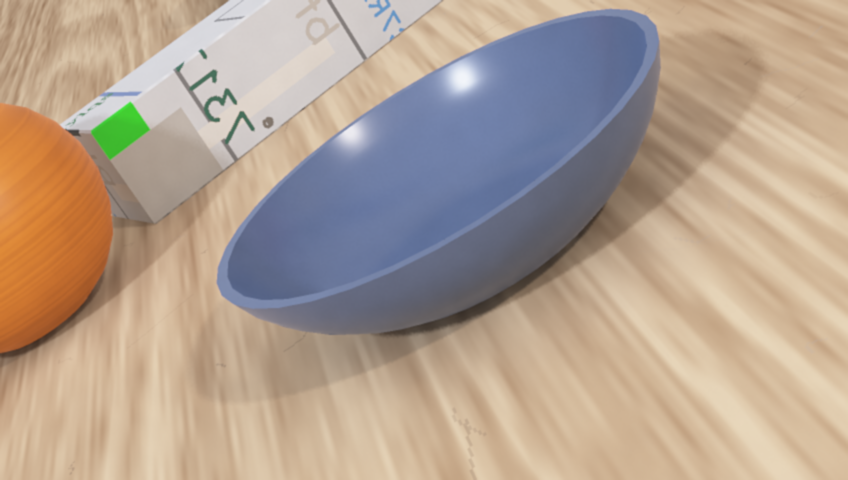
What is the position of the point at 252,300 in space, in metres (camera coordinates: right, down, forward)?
(-0.038, 0.013, 0.363)

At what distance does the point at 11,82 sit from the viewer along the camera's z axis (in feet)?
3.37

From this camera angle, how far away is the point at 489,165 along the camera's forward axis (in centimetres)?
42.5

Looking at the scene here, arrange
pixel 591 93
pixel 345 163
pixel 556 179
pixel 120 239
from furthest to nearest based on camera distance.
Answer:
pixel 120 239, pixel 345 163, pixel 591 93, pixel 556 179

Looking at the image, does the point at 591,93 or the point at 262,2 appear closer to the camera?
the point at 591,93

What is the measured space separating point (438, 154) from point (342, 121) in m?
0.13

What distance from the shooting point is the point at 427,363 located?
0.36m

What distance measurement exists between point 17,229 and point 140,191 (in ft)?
0.27

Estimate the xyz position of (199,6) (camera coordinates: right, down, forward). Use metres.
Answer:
(-0.122, -0.127, 0.895)

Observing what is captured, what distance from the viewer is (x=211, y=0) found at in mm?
890

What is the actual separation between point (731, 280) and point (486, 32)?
9.87 inches

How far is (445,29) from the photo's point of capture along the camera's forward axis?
0.58 metres

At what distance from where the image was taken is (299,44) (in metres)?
0.59

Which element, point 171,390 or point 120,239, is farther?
point 120,239

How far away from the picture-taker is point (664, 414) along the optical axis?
289mm

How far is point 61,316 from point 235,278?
14.5 centimetres

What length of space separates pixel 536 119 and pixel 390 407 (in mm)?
104

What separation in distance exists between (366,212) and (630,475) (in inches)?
6.44

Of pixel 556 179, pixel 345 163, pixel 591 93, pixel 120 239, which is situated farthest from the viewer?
pixel 120 239

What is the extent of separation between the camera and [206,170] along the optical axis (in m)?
0.58

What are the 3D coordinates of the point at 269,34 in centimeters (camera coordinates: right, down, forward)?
(-5.5, -7.3, 58.6)

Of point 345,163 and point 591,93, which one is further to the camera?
point 345,163

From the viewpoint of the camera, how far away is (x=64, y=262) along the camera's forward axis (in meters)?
0.50
